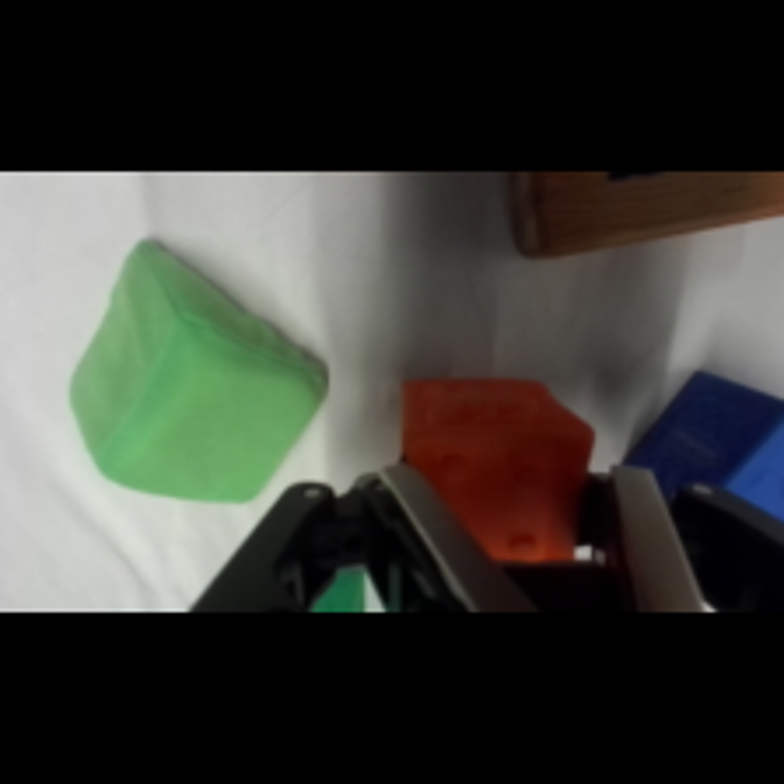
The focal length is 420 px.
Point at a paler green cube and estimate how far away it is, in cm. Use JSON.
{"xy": [176, 393], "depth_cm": 15.2}
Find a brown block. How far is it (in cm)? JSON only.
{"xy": [558, 215], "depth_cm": 13.8}
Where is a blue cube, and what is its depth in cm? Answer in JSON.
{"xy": [715, 432], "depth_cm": 16.0}
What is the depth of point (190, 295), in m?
0.159
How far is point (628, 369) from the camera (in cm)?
18.7
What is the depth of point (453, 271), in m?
0.179
